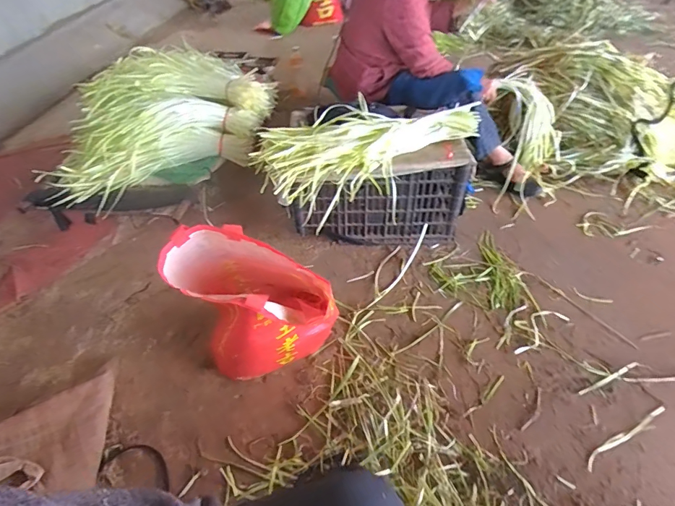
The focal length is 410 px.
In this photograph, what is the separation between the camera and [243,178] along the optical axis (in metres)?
1.40

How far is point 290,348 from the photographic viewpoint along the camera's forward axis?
888 mm

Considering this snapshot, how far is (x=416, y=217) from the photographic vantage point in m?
1.23

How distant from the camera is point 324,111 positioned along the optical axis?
46.01 inches

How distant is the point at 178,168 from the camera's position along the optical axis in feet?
4.26

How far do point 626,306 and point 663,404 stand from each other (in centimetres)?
28.9

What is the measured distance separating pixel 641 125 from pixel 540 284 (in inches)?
30.50

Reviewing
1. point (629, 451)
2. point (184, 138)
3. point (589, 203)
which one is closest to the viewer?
point (629, 451)

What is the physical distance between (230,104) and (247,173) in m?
0.23

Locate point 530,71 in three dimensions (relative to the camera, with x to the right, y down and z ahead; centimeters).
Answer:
(71.7, -67.7, 151.4)

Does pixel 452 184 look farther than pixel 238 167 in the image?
No

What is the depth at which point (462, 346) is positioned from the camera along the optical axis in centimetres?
101.8

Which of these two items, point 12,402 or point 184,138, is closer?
point 12,402

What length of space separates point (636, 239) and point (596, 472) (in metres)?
0.81

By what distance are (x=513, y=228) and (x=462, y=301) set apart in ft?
1.27

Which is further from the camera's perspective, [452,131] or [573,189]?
[573,189]

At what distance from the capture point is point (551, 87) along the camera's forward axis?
1.48 metres

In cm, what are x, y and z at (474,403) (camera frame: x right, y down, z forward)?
(30.8, 33.9, 91.6)

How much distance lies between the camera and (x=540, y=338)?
1029 millimetres

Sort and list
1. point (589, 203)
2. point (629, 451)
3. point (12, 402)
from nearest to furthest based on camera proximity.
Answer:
point (629, 451) → point (12, 402) → point (589, 203)

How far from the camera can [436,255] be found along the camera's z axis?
1251mm

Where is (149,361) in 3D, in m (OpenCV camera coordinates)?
(-0.464, 0.268, 1.003)

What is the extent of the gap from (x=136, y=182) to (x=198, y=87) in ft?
1.22
